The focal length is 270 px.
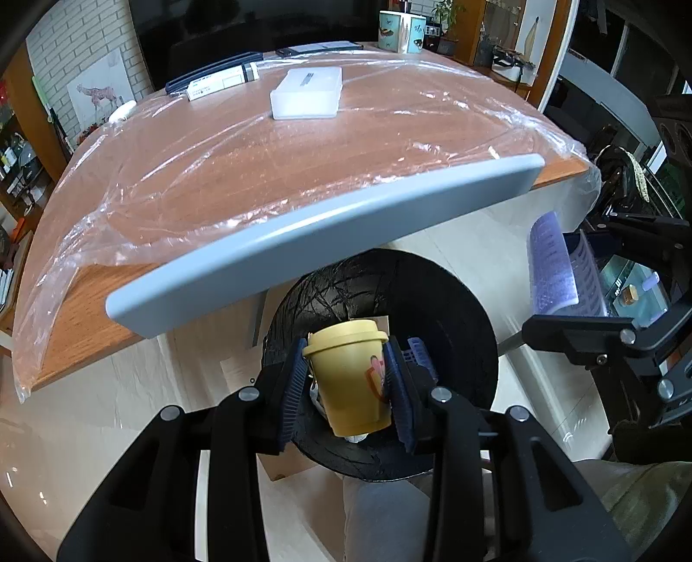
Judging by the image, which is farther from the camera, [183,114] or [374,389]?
[183,114]

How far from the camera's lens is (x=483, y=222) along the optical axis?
1.189 meters

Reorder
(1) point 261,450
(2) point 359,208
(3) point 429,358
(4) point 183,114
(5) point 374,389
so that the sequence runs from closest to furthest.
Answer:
(1) point 261,450, (5) point 374,389, (2) point 359,208, (4) point 183,114, (3) point 429,358

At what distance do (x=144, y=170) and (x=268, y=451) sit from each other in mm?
230

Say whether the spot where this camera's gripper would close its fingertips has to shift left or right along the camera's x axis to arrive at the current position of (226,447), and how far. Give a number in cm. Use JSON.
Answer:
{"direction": "left", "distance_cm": 2.9}

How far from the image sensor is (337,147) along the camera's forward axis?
0.166 metres

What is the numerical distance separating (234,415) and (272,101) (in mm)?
215

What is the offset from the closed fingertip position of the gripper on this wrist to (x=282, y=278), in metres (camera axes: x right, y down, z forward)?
(-0.030, -0.037, 0.000)

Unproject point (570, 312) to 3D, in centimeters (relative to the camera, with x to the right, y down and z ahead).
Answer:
(9.5, 1.3, 8.0)

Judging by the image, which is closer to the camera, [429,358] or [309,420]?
[309,420]

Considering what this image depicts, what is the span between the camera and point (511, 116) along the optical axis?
8.60 inches

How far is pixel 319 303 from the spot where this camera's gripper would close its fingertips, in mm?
187

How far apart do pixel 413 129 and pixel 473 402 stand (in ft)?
0.868

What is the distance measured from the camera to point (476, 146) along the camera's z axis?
0.575ft

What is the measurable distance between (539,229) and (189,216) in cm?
20.0

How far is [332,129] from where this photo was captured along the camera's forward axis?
179 millimetres

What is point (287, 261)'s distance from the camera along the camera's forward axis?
0.120 metres

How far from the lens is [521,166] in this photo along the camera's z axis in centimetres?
14.0

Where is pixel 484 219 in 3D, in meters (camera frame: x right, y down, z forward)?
(0.724, -0.324, 1.198)

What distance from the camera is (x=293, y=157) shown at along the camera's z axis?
0.526 feet

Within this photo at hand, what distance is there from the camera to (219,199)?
0.469 feet

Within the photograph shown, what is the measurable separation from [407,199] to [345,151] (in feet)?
0.235

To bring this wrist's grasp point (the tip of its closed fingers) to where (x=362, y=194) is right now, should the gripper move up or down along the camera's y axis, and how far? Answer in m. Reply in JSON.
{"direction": "up", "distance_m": 0.075}

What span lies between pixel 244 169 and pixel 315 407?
0.283 m

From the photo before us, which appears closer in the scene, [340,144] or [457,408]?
[457,408]

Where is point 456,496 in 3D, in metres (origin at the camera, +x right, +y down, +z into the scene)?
(0.025, 0.047, 0.040)

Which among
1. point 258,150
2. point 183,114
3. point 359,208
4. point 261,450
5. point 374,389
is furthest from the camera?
point 183,114
